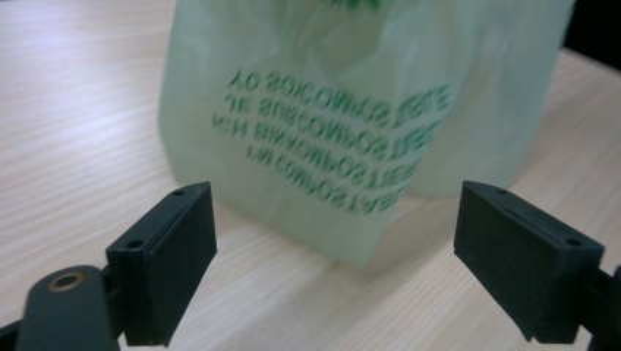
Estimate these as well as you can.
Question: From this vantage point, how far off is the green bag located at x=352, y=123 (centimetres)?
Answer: 12.0 centimetres.

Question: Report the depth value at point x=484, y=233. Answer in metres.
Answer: 0.083 metres.

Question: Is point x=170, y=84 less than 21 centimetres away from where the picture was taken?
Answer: Yes.

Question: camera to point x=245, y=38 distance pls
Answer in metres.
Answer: 0.138 metres.

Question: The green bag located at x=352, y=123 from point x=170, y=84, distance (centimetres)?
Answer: 9.8 centimetres.

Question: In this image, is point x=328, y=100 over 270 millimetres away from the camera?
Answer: No.

